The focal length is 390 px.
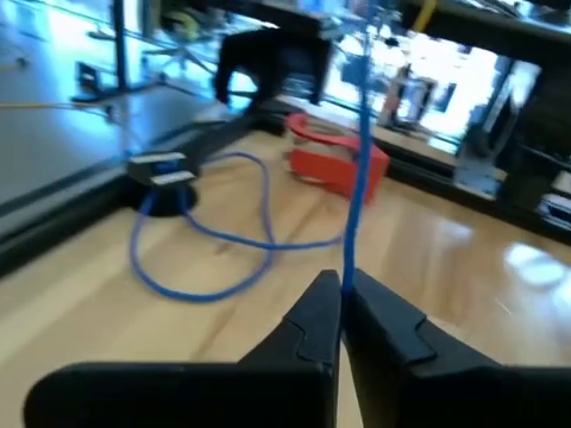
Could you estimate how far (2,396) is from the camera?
0.672 ft

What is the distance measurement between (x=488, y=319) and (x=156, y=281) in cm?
28.0

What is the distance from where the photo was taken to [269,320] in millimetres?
282

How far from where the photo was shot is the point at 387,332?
0.065m

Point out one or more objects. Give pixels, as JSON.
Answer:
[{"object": "cord", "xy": [361, 178]}]

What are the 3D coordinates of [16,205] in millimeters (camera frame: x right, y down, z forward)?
(-1164, -38, 1684)

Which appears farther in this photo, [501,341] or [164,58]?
[164,58]

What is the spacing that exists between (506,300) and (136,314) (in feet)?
1.063

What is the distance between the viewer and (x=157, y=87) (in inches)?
128.88

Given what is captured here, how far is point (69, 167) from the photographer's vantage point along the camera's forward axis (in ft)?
6.661

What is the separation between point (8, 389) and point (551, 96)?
0.538 metres

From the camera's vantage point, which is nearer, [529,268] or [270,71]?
[529,268]

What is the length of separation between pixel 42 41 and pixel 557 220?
4357 mm

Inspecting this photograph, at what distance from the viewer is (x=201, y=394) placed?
3.6 cm

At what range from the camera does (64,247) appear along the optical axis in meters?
0.303

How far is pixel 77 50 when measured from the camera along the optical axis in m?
3.552

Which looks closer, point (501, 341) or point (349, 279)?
point (349, 279)

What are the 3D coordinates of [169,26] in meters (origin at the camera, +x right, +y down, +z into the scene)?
(-1.012, -1.638, 3.392)
